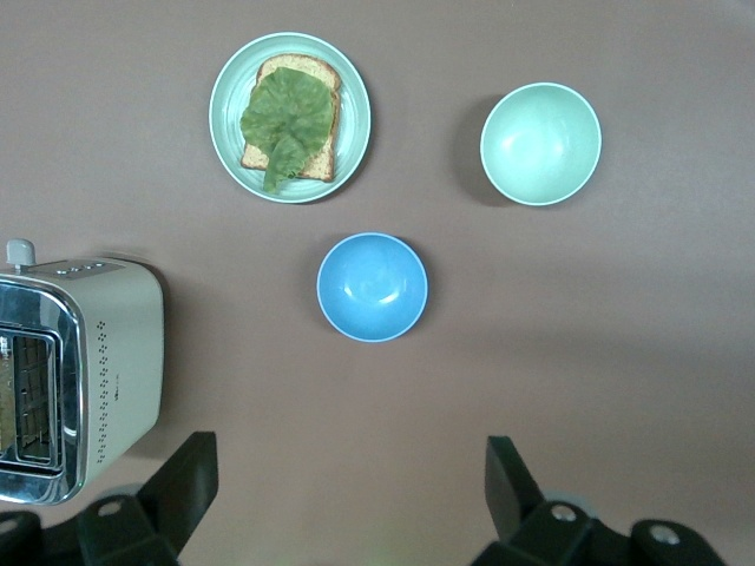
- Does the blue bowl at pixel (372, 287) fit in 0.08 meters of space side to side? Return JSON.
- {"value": false}
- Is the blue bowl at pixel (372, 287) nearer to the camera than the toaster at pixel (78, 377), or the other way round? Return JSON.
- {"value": "toaster"}
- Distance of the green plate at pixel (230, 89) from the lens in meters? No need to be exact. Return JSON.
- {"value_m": 0.56}
